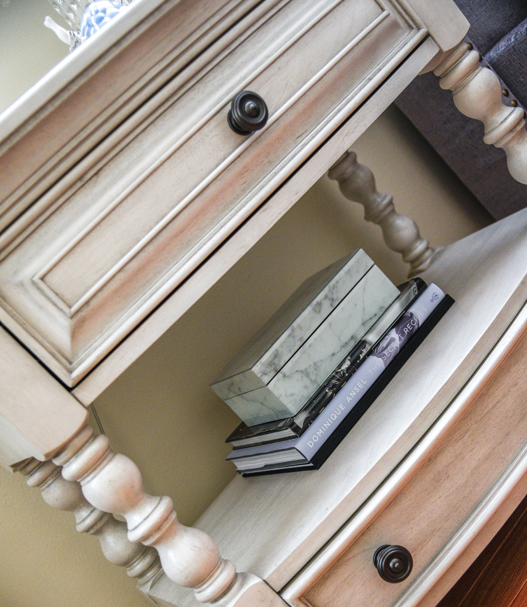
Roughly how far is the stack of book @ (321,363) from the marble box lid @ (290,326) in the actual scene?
2.2 inches.

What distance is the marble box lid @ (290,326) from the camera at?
34.9 inches.

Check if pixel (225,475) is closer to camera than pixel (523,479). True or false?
False.

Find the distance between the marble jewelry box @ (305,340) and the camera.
35.0 inches.

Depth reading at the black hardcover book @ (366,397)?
34.0 inches.

